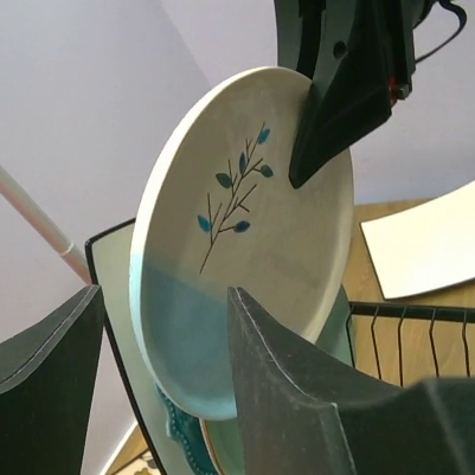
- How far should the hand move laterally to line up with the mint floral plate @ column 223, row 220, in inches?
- From here, 1.1 inches to the right.
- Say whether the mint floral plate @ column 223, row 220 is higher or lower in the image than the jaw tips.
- The mint floral plate @ column 223, row 220 is higher in the image.
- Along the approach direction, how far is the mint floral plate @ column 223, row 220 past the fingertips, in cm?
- It's 9.3 centimetres.
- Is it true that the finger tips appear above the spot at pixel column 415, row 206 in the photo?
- No.
